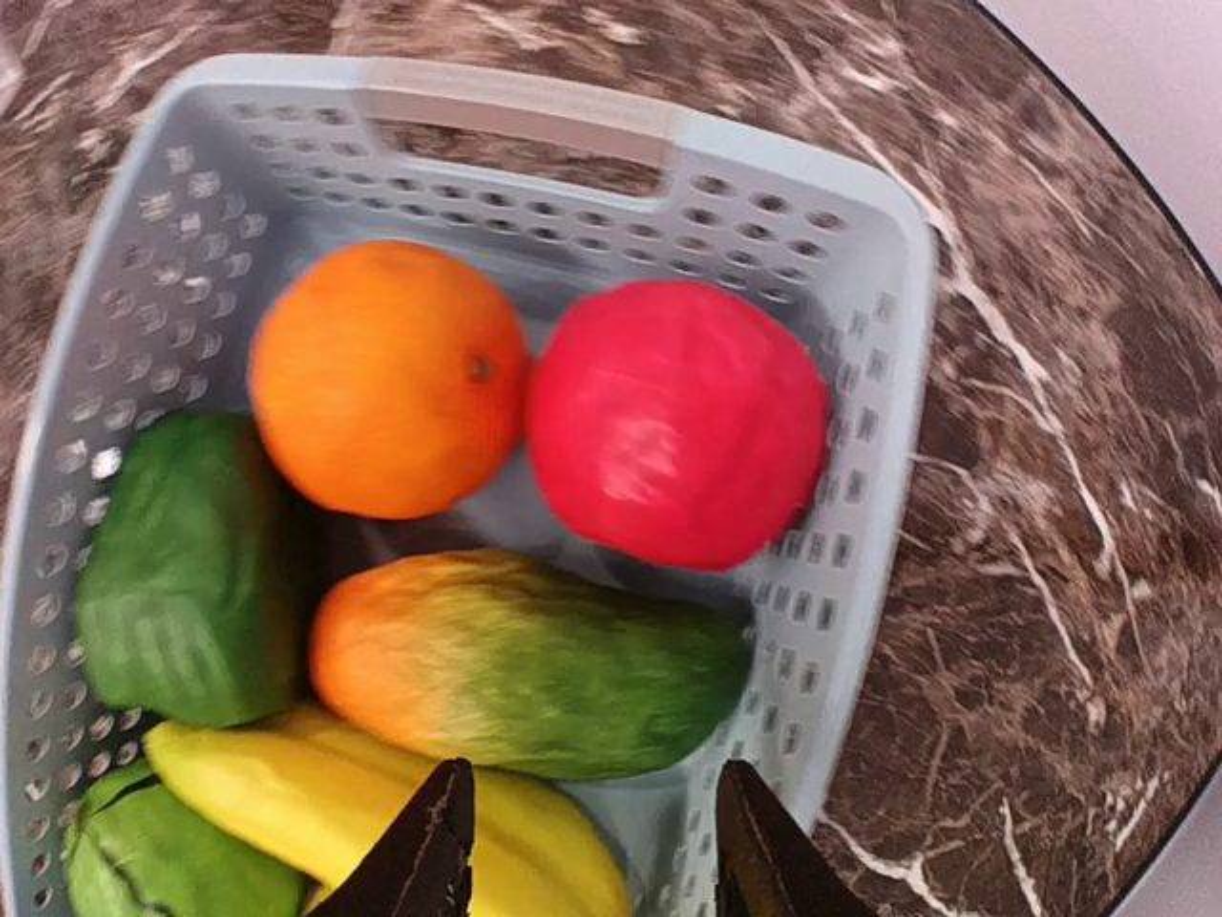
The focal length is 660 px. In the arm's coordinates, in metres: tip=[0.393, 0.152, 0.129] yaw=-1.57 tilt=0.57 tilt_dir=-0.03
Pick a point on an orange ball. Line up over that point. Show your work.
Orange ball: at (388, 362)
Where the gripper would land: (591, 701)
Gap right in the image ≈ -0.047 m
Gap up in the image ≈ 0.080 m
Image right, in the arm's axes = (cos(yaw), sin(yaw)) = (cos(-1.57), sin(-1.57)) = (0.001, -1.000)
Image up, in the arm's axes = (-sin(yaw), cos(yaw)) = (1.000, 0.001)
Move = gap right × image right + gap up × image up = -0.047 × (0.001, -1.000) + 0.080 × (1.000, 0.001) = (0.080, 0.047) m
Target = tip + move = (0.393, 0.152) + (0.080, 0.047) = (0.473, 0.199) m
Distance to move = √(0.080² + 0.047²) = 0.093 m
Already lined up (within 0.02 m)? 0.093 ≥ 0.02, so no
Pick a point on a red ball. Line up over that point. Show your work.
Red ball: at (676, 411)
Where the gripper would land: (591, 701)
Gap right in the image ≈ 0.018 m
Gap up in the image ≈ 0.066 m
Image right, in the arm's axes = (cos(yaw), sin(yaw)) = (cos(-1.57), sin(-1.57)) = (0.001, -1.000)
Image up, in the arm's axes = (-sin(yaw), cos(yaw)) = (1.000, 0.001)
Move = gap right × image right + gap up × image up = 0.018 × (0.001, -1.000) + 0.066 × (1.000, 0.001) = (0.066, -0.018) m
Target = tip + move = (0.393, 0.152) + (0.066, -0.018) = (0.459, 0.134) m
Distance to move = √(0.066² + (-0.018)²) = 0.068 m
Already lined up (within 0.02 m)? 0.068 ≥ 0.02, so no
